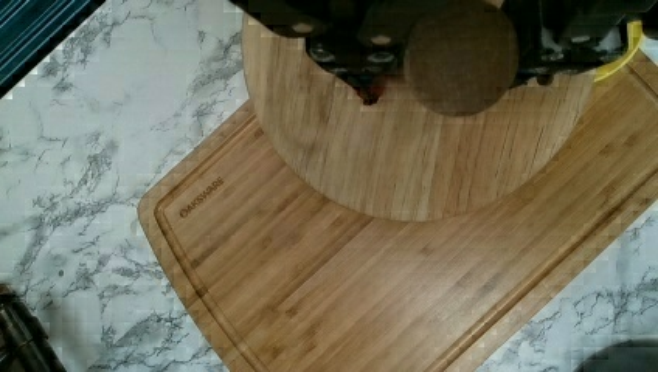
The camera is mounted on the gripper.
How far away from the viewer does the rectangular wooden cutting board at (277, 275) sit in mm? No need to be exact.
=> About 404 mm
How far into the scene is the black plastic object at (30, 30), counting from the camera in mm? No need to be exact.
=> About 534 mm
